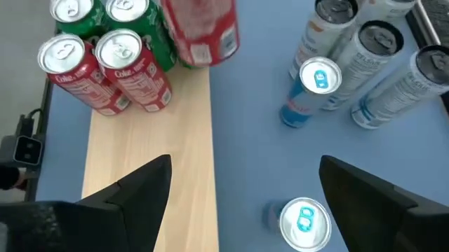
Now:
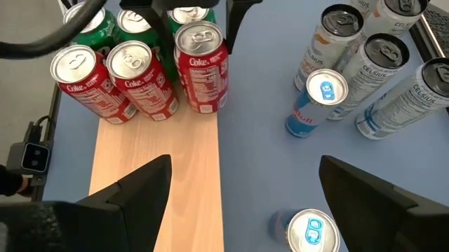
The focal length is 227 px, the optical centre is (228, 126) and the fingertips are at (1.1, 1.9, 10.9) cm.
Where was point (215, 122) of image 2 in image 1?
[209, 113]
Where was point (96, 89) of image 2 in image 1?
[86, 80]
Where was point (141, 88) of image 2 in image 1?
[131, 78]
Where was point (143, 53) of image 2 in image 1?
[133, 42]
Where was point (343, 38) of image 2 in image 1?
[337, 25]
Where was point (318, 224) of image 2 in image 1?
[310, 212]
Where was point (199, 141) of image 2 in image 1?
[193, 133]
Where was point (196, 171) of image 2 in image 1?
[189, 164]
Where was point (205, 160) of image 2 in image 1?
[198, 153]
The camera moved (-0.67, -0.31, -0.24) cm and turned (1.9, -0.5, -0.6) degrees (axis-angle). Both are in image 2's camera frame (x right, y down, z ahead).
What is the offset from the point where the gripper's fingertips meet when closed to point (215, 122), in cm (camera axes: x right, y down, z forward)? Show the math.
Same point in image 1: (209, 113)
Lens distortion: small
Without the rotation = (209, 113) rotated by (-1.9, 0.5, 0.6) degrees = (211, 120)
Shift in x = 211 - 215 = -4 px, too small to triangulate
Depth by eye: about 36.7 cm
Right of the camera = (x - centre x) * depth / focal length = (215 - 228) * 36.7 / 227 = -2.1 cm
Down from the camera = (y - centre y) * depth / focal length = (122 - 126) * 36.7 / 227 = -0.6 cm
Offset = (right, down, depth) - fingertips = (-2.1, -0.6, 36.7) - (1.1, 1.9, 10.9) = (-3.2, -2.5, 25.8) cm
Between the fingers? no
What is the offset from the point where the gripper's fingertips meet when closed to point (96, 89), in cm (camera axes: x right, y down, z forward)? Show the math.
Same point in image 1: (86, 80)
Lens distortion: small
Without the rotation = (86, 80) rotated by (-1.9, 0.5, 0.6) degrees = (90, 87)
Shift in x = 90 - 96 = -6 px, too small to triangulate
Depth by eye: about 27.3 cm
Right of the camera = (x - centre x) * depth / focal length = (96 - 228) * 27.3 / 227 = -15.9 cm
Down from the camera = (y - centre y) * depth / focal length = (89 - 126) * 27.3 / 227 = -4.4 cm
Offset = (right, down, depth) - fingertips = (-15.9, -4.4, 27.3) - (1.1, 1.9, 10.9) = (-17.0, -6.3, 16.4) cm
Between the fingers? no
